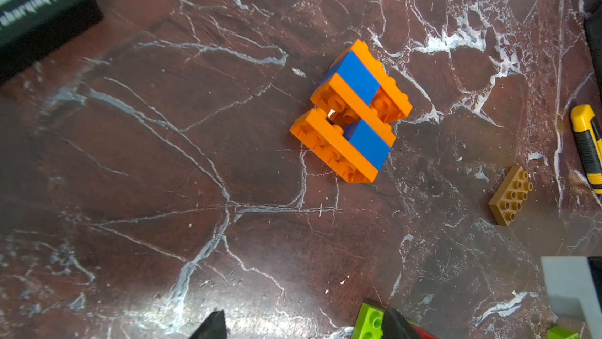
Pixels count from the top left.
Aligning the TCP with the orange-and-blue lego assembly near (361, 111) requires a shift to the right.
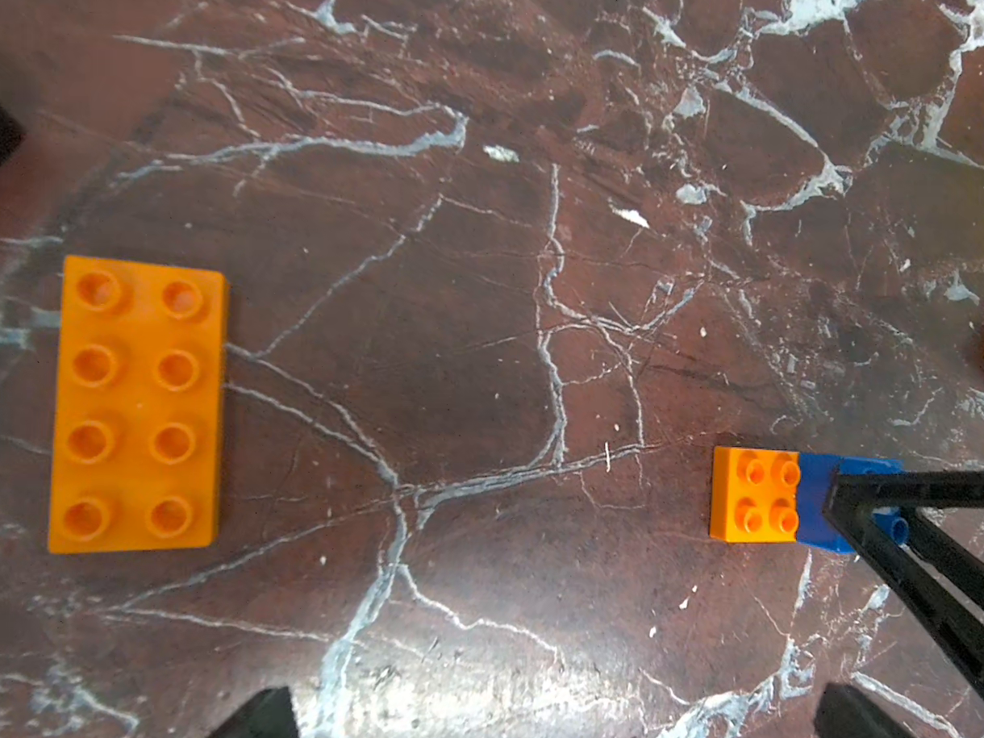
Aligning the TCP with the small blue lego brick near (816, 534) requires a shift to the right.
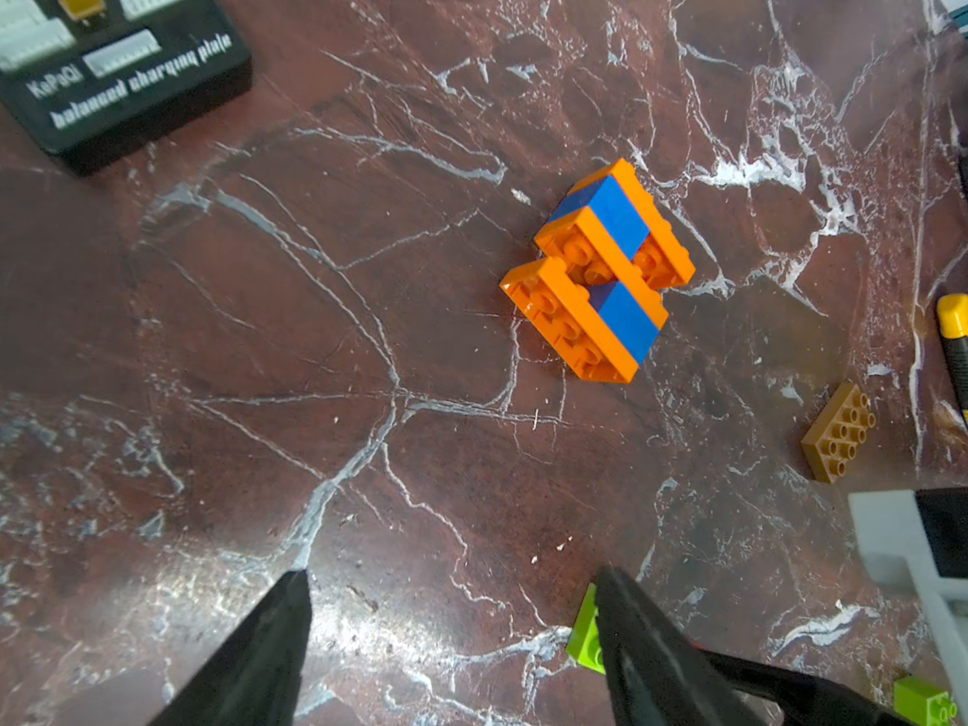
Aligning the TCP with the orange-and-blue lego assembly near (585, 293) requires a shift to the right.
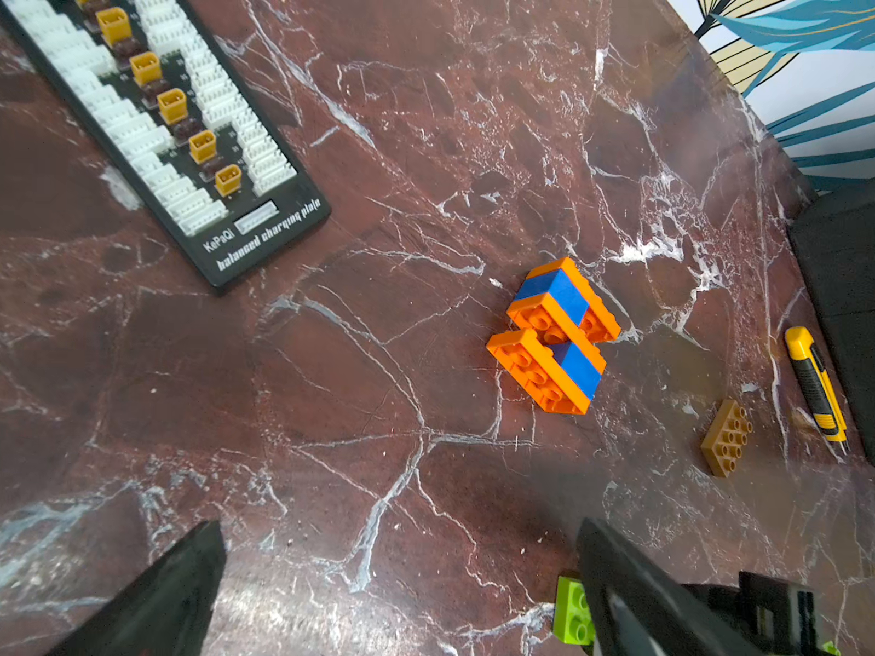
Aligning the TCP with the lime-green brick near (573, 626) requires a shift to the right.
